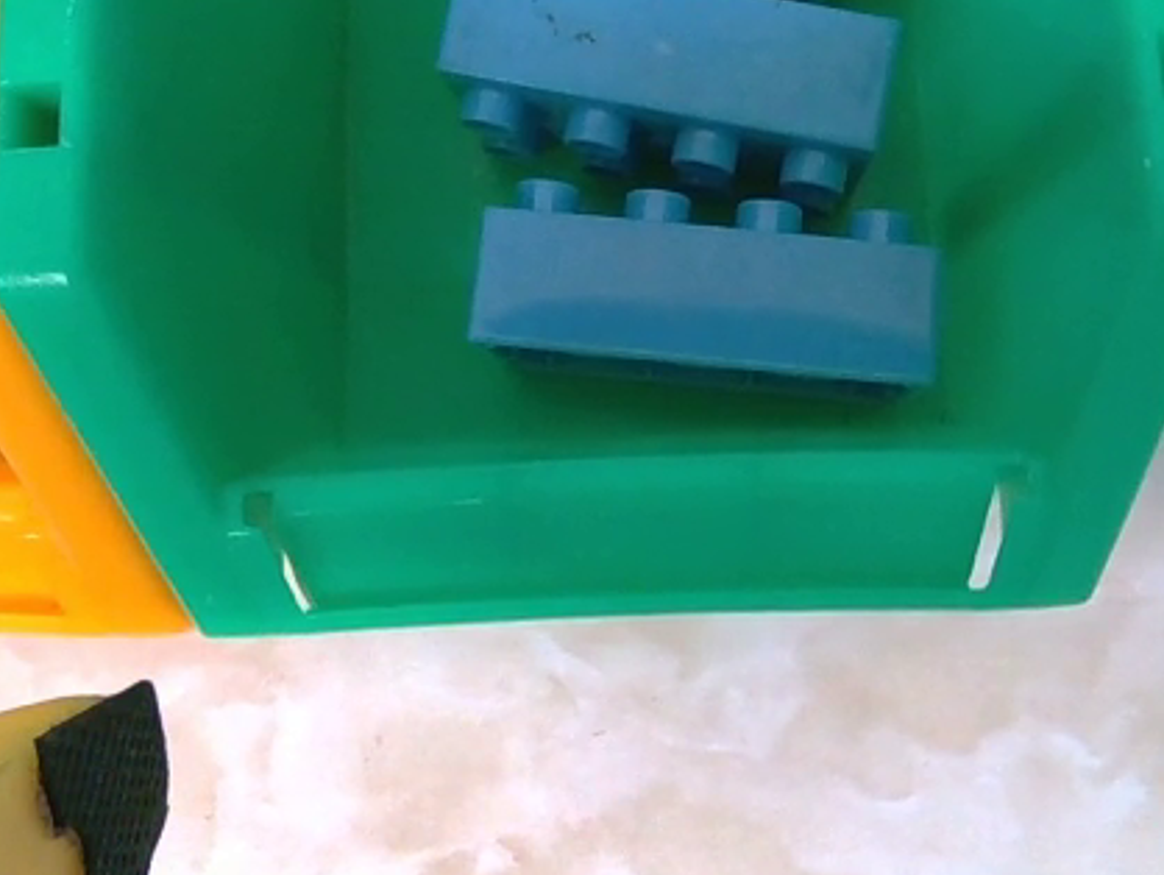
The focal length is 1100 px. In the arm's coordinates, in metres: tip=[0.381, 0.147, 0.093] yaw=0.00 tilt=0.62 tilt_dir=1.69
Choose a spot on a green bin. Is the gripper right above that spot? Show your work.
Green bin: at (608, 564)
Going straight down, the gripper lands at: (710, 643)
Error right in the picture ≈ -0.012 m
Error up in the picture ≈ 0.014 m
Picture right, in the arm's axes = (cos(yaw), sin(yaw)) = (cos(0.00), sin(0.00)) = (1.000, 0.000)
Picture up, in the arm's axes = (-sin(yaw), cos(yaw)) = (0.000, 1.000)
Move = error right × picture right + error up × picture up = -0.012 × (1.000, 0.000) + 0.014 × (0.000, 1.000) = (-0.012, 0.014) m
New position = tip + move = (0.381, 0.147) + (-0.012, 0.014) = (0.369, 0.161) m
Distance to move = √((-0.012)² + 0.014²) = 0.018 m
Lined up (within 0.02 m)? 0.018 < 0.02, so yes
